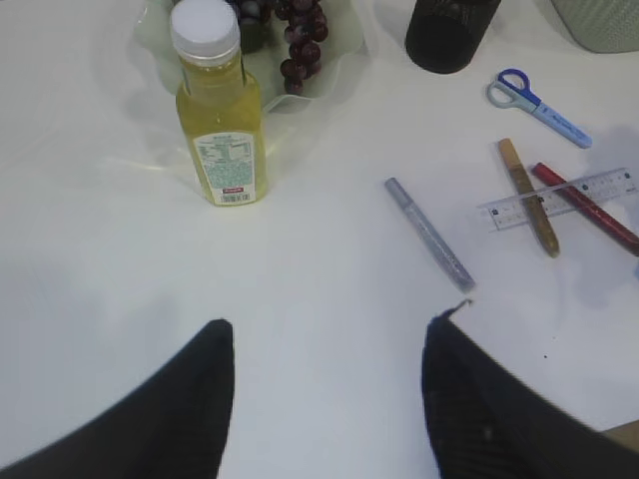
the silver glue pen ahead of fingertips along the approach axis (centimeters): 30.8
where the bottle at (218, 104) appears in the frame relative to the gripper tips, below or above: above
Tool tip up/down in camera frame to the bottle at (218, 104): up
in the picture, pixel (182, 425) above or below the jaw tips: below
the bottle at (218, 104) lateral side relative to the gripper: left
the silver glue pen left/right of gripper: right
